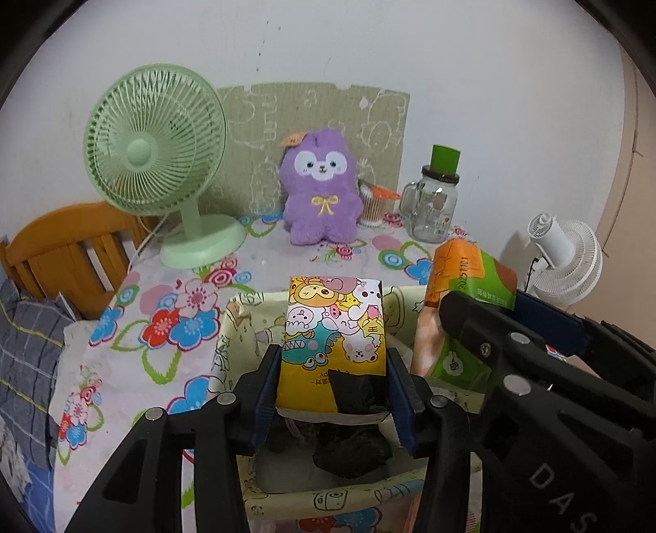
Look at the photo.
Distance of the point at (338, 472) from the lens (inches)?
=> 5.8 inches
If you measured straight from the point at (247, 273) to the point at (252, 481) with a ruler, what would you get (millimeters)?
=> 291 millimeters
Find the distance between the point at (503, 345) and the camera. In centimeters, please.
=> 6.0 centimeters
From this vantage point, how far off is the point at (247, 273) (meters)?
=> 0.367 meters
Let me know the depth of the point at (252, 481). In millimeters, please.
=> 131 millimeters
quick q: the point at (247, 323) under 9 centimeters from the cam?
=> no
